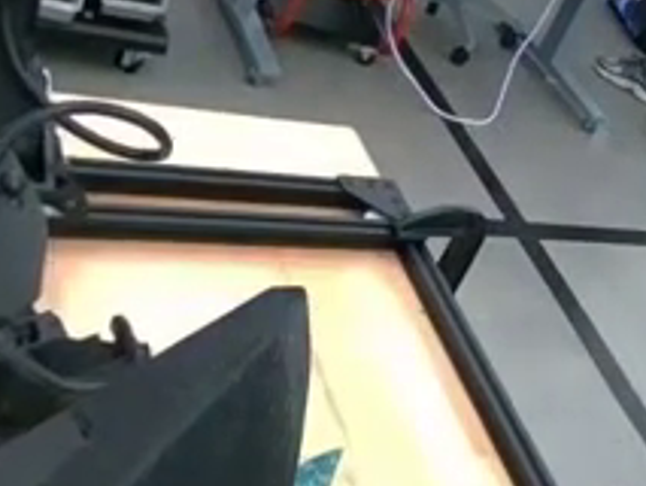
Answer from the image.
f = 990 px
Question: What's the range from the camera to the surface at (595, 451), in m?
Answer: 2.05

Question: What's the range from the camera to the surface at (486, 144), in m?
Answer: 2.94

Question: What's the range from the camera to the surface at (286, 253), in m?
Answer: 0.83

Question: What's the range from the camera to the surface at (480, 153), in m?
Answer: 2.89

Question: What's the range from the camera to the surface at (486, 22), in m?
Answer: 3.57

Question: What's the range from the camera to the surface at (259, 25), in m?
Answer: 2.89

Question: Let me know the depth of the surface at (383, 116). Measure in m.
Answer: 2.86

